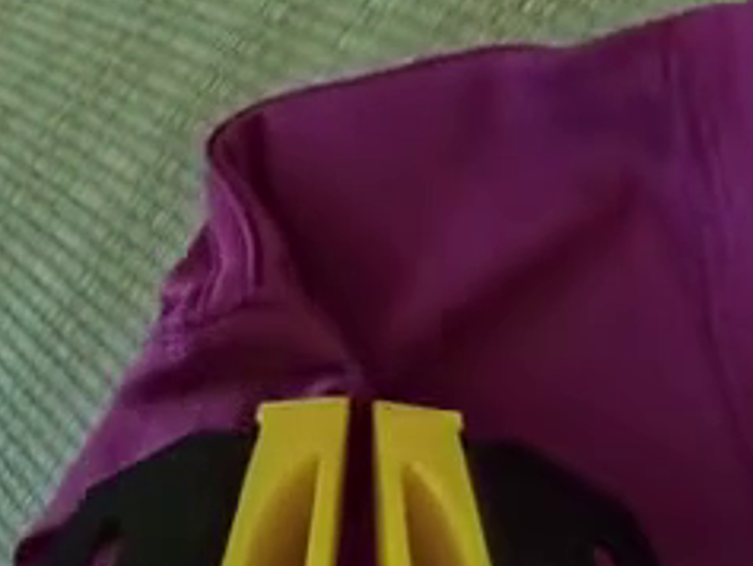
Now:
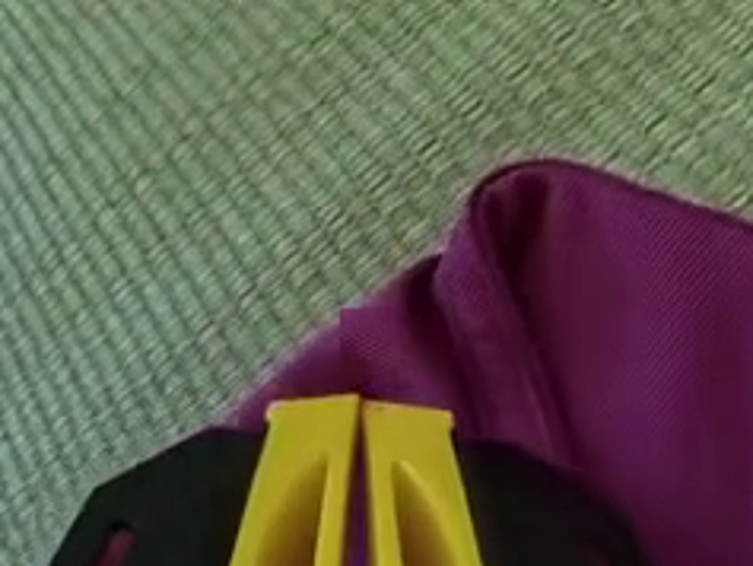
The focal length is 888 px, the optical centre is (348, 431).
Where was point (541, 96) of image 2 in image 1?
[285, 13]
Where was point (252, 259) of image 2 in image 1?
[108, 212]
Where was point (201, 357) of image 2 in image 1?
[81, 302]
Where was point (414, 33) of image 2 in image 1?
[188, 10]
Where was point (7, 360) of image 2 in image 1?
out of view
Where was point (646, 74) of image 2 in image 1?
out of view
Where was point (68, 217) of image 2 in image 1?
out of view
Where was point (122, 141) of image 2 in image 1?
out of view
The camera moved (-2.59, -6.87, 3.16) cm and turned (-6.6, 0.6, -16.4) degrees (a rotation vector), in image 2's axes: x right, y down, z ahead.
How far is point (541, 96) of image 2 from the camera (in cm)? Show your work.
In image 1: (285, 13)
Lens distortion: too large to triangulate
Depth ≈ 18.7 cm
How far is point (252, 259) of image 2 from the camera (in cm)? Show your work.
In image 1: (108, 212)
Lens distortion: too large to triangulate
Depth ≈ 20.8 cm
